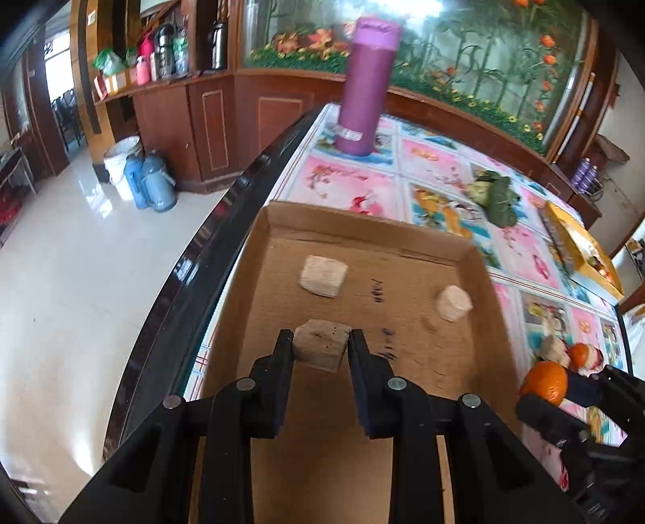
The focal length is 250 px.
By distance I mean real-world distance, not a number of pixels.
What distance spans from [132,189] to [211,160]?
21.15 inches

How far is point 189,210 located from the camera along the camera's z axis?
127.8 cm

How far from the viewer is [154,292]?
3.162ft

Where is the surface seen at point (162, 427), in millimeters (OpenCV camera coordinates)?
(-47, 46, 51)

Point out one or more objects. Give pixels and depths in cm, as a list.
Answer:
- beige sugarcane chunk (321, 350): 10.2 cm
- cardboard tray (322, 430): 13.4 cm
- purple bottle (367, 84): 25.5 cm

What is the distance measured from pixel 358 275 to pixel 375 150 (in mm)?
266

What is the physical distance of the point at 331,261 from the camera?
183 mm

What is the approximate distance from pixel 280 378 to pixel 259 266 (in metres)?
0.12

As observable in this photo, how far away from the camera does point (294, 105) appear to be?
1.00m

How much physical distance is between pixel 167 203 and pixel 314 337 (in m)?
1.50

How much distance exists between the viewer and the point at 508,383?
13.0 cm

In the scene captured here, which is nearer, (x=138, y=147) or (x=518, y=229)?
(x=518, y=229)

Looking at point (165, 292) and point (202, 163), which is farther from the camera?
point (202, 163)

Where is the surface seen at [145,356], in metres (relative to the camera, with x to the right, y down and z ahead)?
(-0.135, 0.065, 0.147)

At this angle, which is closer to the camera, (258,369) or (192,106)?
(258,369)

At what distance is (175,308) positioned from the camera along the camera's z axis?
172 mm

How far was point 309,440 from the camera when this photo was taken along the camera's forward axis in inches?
5.06

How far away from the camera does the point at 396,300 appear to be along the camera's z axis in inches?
7.79
